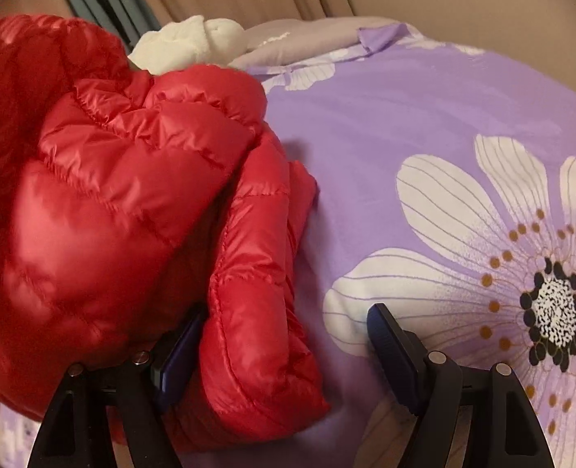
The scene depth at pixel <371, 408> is 0.079 m.
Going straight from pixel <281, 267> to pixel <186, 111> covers 0.081 m.
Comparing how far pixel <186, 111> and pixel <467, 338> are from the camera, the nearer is pixel <467, 338>.
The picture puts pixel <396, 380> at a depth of 0.071 m.
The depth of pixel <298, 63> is 0.404 m.
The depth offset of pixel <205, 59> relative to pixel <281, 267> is 0.369 m.
